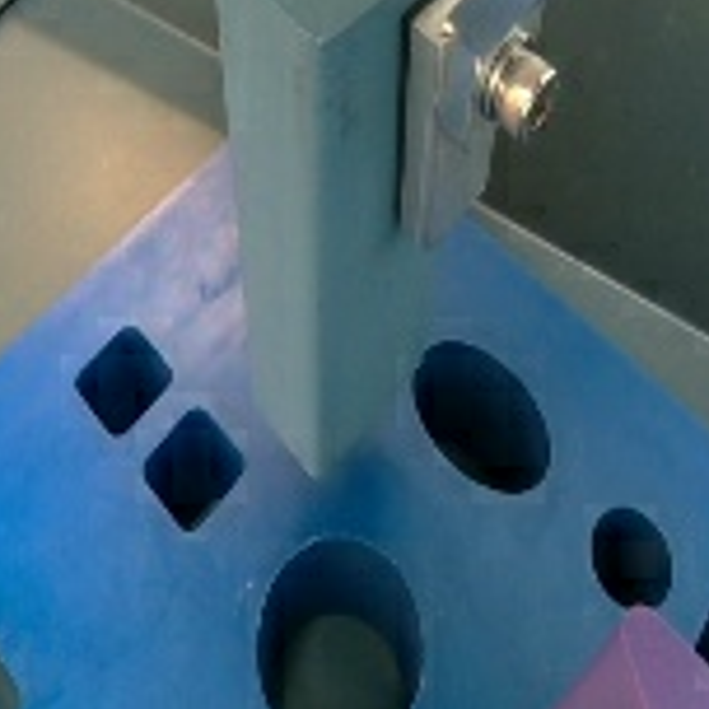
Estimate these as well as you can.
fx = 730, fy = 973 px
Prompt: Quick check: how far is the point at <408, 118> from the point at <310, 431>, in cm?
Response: About 6.7 centimetres.

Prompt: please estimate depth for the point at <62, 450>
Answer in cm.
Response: About 21.3 centimetres.

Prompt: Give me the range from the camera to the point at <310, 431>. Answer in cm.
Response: About 17.3 centimetres.

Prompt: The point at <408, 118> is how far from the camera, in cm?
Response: About 12.7 centimetres.

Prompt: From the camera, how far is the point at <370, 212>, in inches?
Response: About 5.4 inches.

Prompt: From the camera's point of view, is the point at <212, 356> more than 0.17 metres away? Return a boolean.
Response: True

